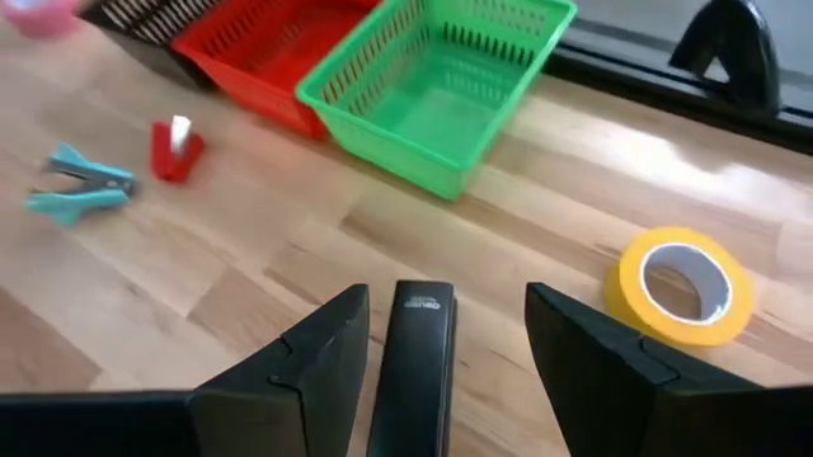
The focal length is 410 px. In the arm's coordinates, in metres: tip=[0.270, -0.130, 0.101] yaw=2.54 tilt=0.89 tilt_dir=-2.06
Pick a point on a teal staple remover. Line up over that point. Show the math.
Teal staple remover: at (109, 182)
Going straight down, the gripper lands at: (465, 380)
Offset right in the image ≈ -0.235 m
Offset up in the image ≈ 0.129 m
Image right, in the arm's axes = (cos(yaw), sin(yaw)) = (cos(2.54), sin(2.54)) = (-0.824, 0.566)
Image up, in the arm's axes = (-sin(yaw), cos(yaw)) = (-0.566, -0.824)
Move = offset right * image right + offset up * image up = -0.235 * (-0.824, 0.566) + 0.129 * (-0.566, -0.824) = (0.121, -0.239) m
Goal = tip + move = (0.270, -0.130) + (0.121, -0.239) = (0.391, -0.369) m
Distance to move = sqrt(0.121^2 + (-0.239)^2) = 0.268 m
Lined up already (within 0.02 m)? 0.268 >= 0.02, so no
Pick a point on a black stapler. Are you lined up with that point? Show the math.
Black stapler: at (419, 349)
Going straight down, the gripper lands at: (465, 380)
Offset right in the image ≈ -0.018 m
Offset up in the image ≈ 0.006 m
Image right, in the arm's axes = (cos(yaw), sin(yaw)) = (cos(2.54), sin(2.54)) = (-0.824, 0.566)
Image up, in the arm's axes = (-sin(yaw), cos(yaw)) = (-0.566, -0.824)
Move = offset right * image right + offset up * image up = -0.018 * (-0.824, 0.566) + 0.006 * (-0.566, -0.824) = (0.011, -0.015) m
Goal = tip + move = (0.270, -0.130) + (0.011, -0.015) = (0.281, -0.145) m
Distance to move = sqrt(0.011^2 + (-0.015)^2) = 0.019 m
Lined up (within 0.02 m)? 0.019 < 0.02, so yes
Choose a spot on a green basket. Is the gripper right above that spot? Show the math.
Green basket: at (437, 76)
Going straight down, the gripper lands at: (465, 380)
Offset right in the image ≈ -0.009 m
Offset up in the image ≈ 0.217 m
Image right, in the arm's axes = (cos(yaw), sin(yaw)) = (cos(2.54), sin(2.54)) = (-0.824, 0.566)
Image up, in the arm's axes = (-sin(yaw), cos(yaw)) = (-0.566, -0.824)
Move = offset right * image right + offset up * image up = -0.009 * (-0.824, 0.566) + 0.217 * (-0.566, -0.824) = (-0.115, -0.184) m
Goal = tip + move = (0.270, -0.130) + (-0.115, -0.184) = (0.155, -0.314) m
Distance to move = sqrt((-0.115)^2 + (-0.184)^2) = 0.217 m
Lined up (within 0.02 m)? 0.217 >= 0.02, so no
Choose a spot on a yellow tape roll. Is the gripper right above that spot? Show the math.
Yellow tape roll: at (681, 286)
Going straight down, the gripper lands at: (465, 380)
Offset right in the image ≈ 0.119 m
Offset up in the image ≈ 0.047 m
Image right, in the arm's axes = (cos(yaw), sin(yaw)) = (cos(2.54), sin(2.54)) = (-0.824, 0.566)
Image up, in the arm's axes = (-sin(yaw), cos(yaw)) = (-0.566, -0.824)
Move = offset right * image right + offset up * image up = 0.119 * (-0.824, 0.566) + 0.047 * (-0.566, -0.824) = (-0.125, 0.029) m
Goal = tip + move = (0.270, -0.130) + (-0.125, 0.029) = (0.145, -0.101) m
Distance to move = sqrt((-0.125)^2 + 0.029^2) = 0.128 m
Lined up (within 0.02 m)? 0.128 >= 0.02, so no
